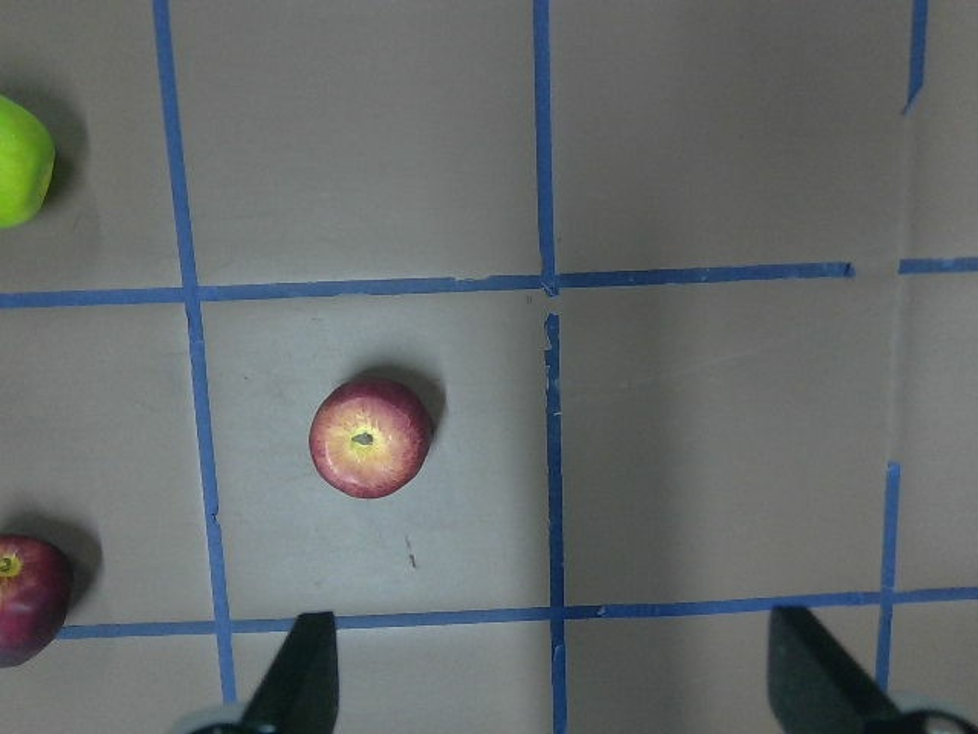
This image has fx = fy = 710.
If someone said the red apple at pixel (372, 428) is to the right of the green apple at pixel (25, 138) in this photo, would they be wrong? no
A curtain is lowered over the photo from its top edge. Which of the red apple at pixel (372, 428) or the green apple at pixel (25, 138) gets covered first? the green apple
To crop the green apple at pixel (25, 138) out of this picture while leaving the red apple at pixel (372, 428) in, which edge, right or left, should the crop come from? left
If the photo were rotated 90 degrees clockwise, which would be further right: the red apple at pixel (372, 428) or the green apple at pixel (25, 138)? the green apple
